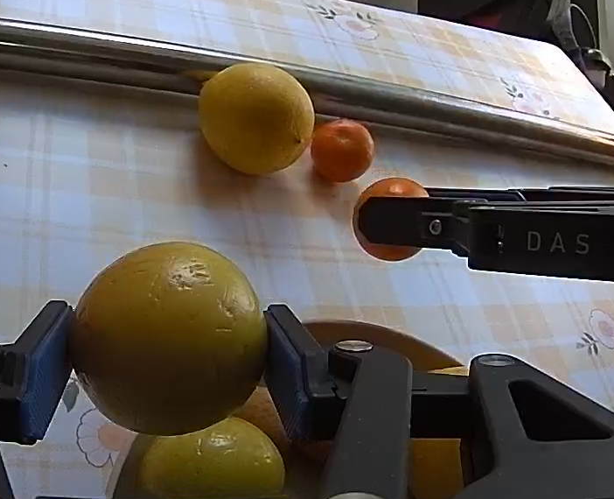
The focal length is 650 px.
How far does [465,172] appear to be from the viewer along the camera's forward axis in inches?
17.31

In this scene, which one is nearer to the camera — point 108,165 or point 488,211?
point 488,211

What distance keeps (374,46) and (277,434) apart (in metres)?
0.36

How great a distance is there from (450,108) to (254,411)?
0.917 ft

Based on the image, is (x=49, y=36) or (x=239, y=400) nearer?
(x=239, y=400)

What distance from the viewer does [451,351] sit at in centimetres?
33.0

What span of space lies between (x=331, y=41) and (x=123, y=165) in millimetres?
238

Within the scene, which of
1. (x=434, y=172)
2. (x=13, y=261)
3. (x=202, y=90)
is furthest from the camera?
(x=434, y=172)

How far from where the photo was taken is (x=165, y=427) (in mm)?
135

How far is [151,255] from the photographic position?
5.40 inches

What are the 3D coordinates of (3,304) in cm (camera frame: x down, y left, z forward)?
(2.4, 11.9, 23.9)

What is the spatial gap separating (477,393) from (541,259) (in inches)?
4.82

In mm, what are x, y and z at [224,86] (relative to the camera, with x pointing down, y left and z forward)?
(-81, 40, 318)

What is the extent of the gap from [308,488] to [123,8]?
1.066 feet

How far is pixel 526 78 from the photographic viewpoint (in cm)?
60.0

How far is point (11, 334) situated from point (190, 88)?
18.2 cm

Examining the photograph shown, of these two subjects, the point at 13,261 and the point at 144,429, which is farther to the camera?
the point at 13,261

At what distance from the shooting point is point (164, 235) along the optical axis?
0.30 m

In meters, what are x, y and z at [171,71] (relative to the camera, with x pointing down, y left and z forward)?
(-0.098, 0.073, 0.346)

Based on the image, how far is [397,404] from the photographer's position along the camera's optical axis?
9.2 cm

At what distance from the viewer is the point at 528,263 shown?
0.21 m

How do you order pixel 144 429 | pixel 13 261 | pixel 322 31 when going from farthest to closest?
pixel 322 31 > pixel 13 261 > pixel 144 429

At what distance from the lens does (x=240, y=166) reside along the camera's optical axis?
0.33 meters
